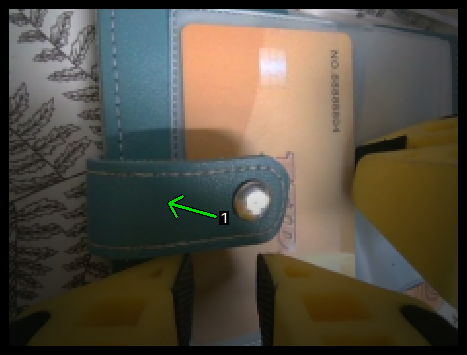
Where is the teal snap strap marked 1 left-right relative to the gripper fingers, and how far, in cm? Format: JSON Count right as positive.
{"right_cm": -1.2}

